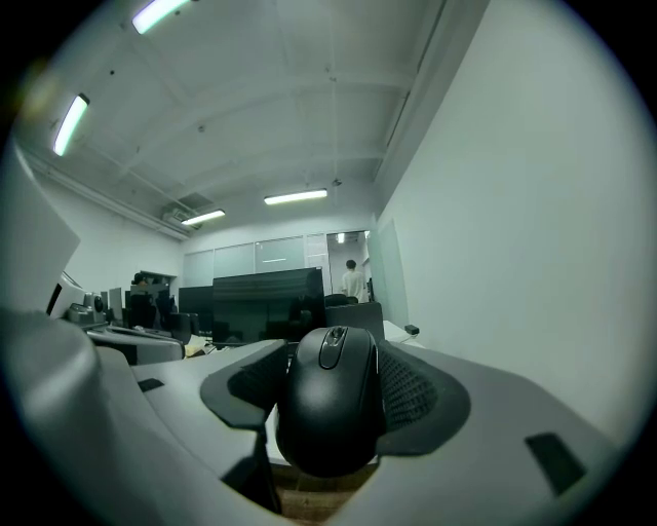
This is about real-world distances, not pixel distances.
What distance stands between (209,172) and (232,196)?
105.8 cm

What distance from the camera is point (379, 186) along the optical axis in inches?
153.34

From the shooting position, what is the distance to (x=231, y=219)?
3.958 m

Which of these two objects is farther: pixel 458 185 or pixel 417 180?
pixel 417 180

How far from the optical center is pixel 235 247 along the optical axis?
3843 mm

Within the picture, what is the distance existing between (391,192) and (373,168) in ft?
3.621

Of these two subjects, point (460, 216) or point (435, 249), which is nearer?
point (460, 216)

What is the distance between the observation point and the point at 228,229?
3.919m

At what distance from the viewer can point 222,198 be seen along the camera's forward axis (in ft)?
12.622

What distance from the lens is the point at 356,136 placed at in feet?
8.874

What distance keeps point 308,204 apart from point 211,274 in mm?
3349

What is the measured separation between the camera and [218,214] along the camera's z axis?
3.121m

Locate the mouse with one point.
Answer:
[332, 402]

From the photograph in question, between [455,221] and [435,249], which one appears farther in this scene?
[435,249]

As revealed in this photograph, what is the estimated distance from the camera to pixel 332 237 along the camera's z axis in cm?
397.6

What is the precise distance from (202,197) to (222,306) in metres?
4.625

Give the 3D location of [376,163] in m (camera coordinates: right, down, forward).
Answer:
(1.206, -2.574, 3.554)

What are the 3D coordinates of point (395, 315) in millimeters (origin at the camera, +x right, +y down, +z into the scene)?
(1255, 1012, 2746)
